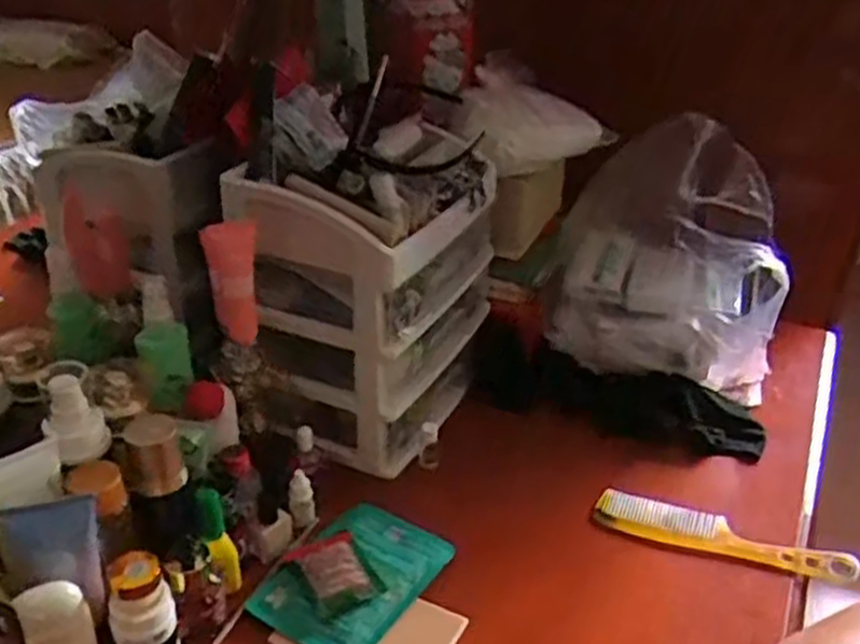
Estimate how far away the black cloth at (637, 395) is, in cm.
87.2
